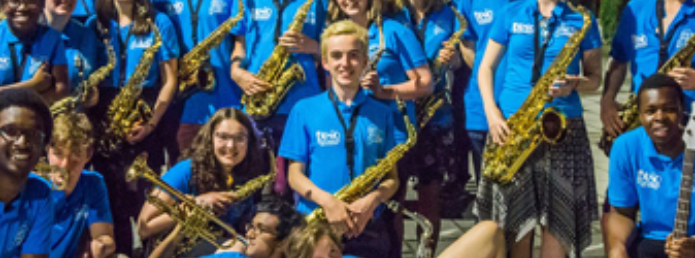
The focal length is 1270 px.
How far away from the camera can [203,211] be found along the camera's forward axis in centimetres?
557

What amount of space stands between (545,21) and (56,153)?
245cm

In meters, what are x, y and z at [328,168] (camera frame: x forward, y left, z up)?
(5.81, 0.09, -0.18)

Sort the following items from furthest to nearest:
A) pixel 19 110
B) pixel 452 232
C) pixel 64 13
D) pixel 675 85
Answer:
pixel 452 232 → pixel 64 13 → pixel 675 85 → pixel 19 110

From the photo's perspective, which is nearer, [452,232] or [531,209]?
[531,209]

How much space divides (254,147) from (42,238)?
141cm

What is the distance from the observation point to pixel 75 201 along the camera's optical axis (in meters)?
5.04

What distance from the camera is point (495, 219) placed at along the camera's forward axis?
6058 millimetres

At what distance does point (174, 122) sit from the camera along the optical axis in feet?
22.4

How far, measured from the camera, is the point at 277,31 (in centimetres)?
668

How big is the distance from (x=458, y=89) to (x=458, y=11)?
559mm

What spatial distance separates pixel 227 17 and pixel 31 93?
87.1 inches

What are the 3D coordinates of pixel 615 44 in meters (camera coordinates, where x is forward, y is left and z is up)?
(6.27, -1.31, 0.42)

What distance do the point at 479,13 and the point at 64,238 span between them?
288 cm

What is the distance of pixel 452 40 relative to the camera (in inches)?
268

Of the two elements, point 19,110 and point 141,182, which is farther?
point 141,182

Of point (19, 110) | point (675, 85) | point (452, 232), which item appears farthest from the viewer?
point (452, 232)

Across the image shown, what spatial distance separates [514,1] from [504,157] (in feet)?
3.14

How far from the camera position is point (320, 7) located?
676 cm

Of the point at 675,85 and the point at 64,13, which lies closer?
the point at 675,85

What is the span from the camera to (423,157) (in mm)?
6716

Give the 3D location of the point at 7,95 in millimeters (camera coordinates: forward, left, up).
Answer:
(4633, 1255, 122)

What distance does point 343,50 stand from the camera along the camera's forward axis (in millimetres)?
5748
